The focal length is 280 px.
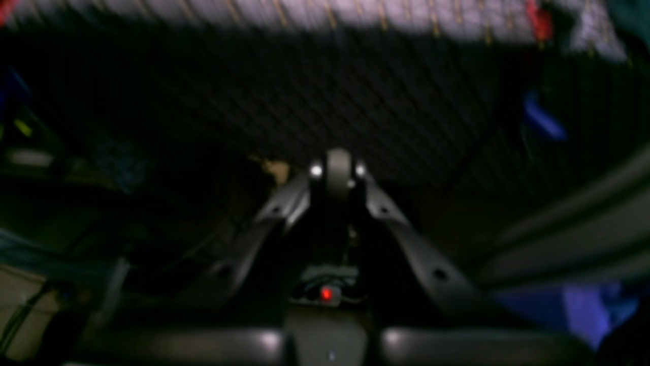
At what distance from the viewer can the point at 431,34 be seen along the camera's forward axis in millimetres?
209

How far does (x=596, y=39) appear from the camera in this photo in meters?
0.206

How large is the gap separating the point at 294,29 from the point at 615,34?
25.2cm

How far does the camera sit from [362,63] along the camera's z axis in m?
0.236

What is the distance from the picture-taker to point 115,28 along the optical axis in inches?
8.93

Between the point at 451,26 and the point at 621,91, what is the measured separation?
0.512 feet

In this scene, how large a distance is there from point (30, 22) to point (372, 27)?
0.949 feet

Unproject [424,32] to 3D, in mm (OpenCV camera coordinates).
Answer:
(71, -117, 209)

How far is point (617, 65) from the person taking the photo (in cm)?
20.9

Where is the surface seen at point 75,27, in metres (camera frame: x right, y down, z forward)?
(-0.214, -0.133, 0.227)

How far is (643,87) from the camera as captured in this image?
0.719ft

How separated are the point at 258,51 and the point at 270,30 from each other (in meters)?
0.024

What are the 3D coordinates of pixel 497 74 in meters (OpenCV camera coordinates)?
(0.140, -0.093, 0.229)

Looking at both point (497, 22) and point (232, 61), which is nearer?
point (497, 22)

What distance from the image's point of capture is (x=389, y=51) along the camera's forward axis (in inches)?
8.83

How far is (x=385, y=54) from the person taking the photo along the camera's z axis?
22.6cm

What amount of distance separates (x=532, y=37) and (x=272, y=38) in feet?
0.654

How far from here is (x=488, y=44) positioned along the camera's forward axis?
0.211 meters

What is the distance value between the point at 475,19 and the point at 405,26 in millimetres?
54
